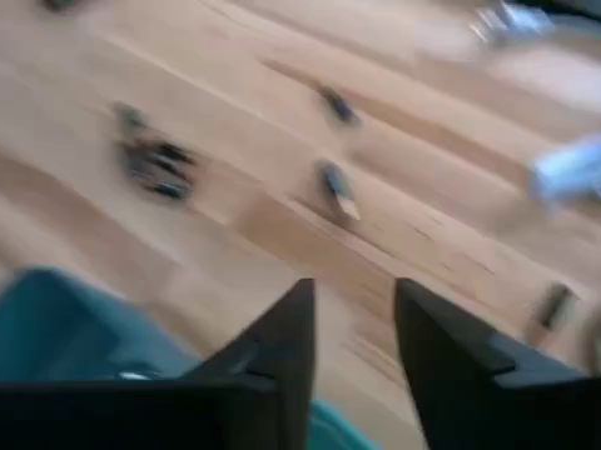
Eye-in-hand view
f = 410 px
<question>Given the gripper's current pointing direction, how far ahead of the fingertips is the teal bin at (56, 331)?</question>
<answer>152 mm from the fingertips.</answer>
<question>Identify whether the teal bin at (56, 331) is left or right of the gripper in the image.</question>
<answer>Easy: left.</answer>
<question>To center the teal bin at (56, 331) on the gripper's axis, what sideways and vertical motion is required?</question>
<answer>It's 204 mm to the left and 120 mm down in the gripper's frame.</answer>
